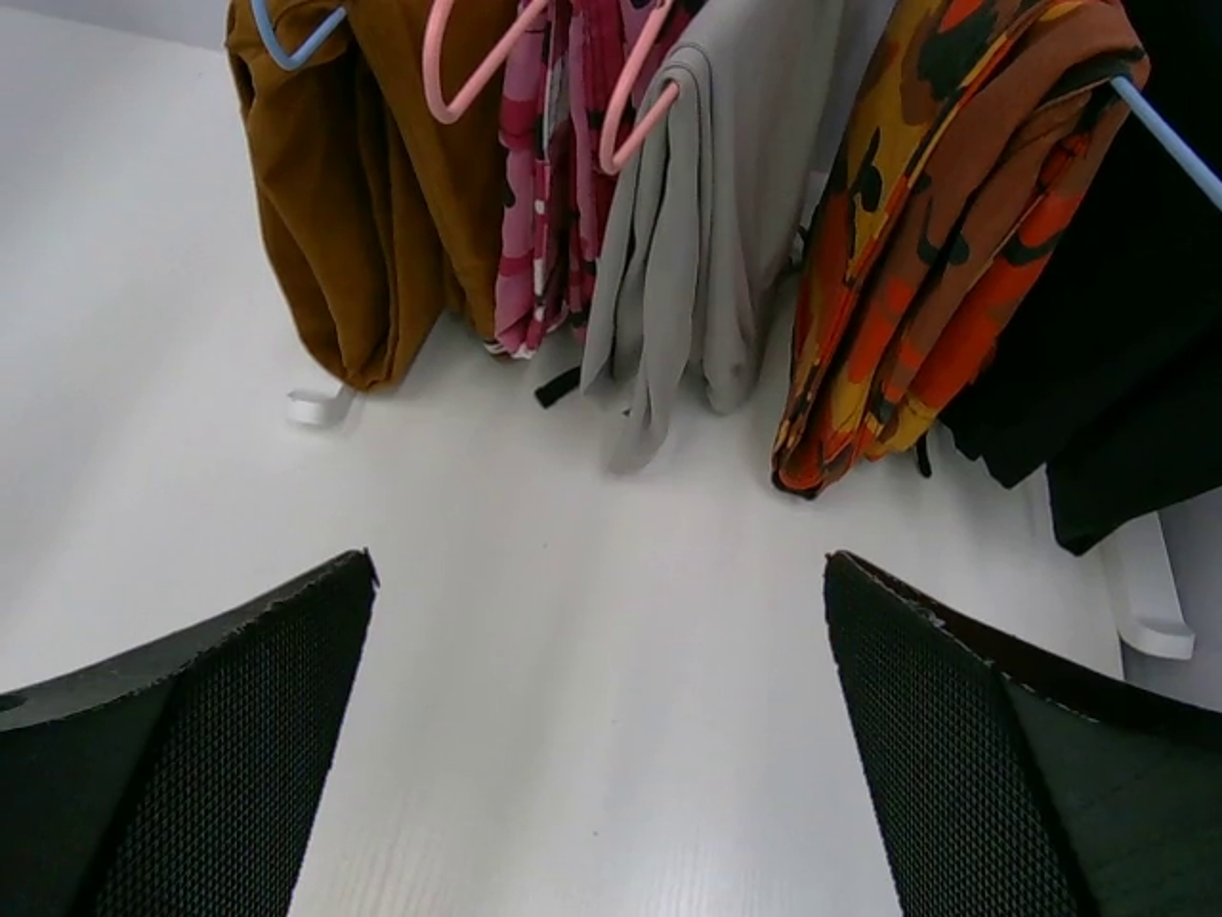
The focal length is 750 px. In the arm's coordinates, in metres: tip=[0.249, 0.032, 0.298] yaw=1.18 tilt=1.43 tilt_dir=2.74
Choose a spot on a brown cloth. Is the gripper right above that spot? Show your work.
Brown cloth: pixel (379, 199)
Going straight down, the gripper lands at: (561, 791)
Gap right in the image: about -0.100 m
Gap up in the image: about 0.238 m
Image right, in the arm's axes = (cos(yaw), sin(yaw)) = (cos(1.18), sin(1.18)) = (0.381, 0.925)
Image up, in the arm's axes = (-sin(yaw), cos(yaw)) = (-0.925, 0.381)
Move = gap right * image right + gap up * image up = -0.100 * (0.381, 0.925) + 0.238 * (-0.925, 0.381) = (-0.258, -0.002) m
Goal = tip + move = (0.249, 0.032) + (-0.258, -0.002) = (-0.009, 0.030) m
Distance to move = sqrt((-0.258)^2 + (-0.002)^2) = 0.258 m
Lined up (within 0.02 m)? 0.258 >= 0.02, so no
